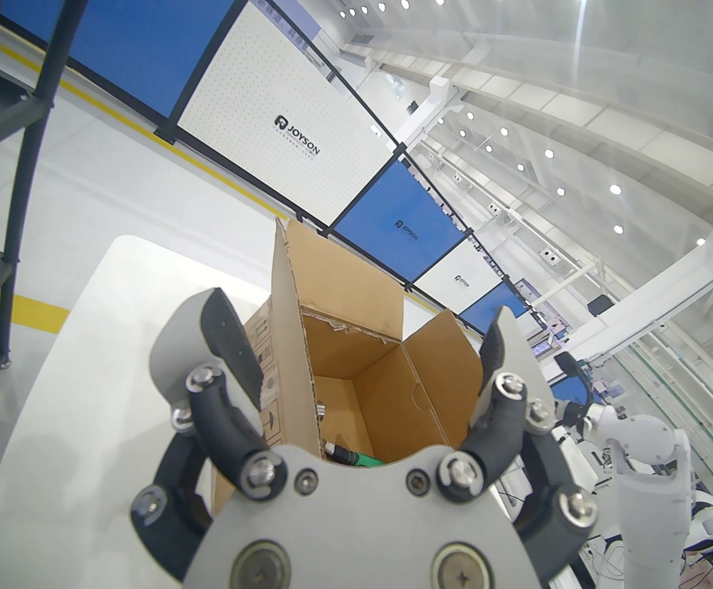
| d_depth(the surface at 362,124, the surface at 74,244) | 1.2 meters |
| the surface at 624,390 depth value | 4.9 meters |
| more distant of the surface at 463,184 / the surface at 542,423 | the surface at 463,184 |
| the surface at 482,146 depth | 6.7 meters |
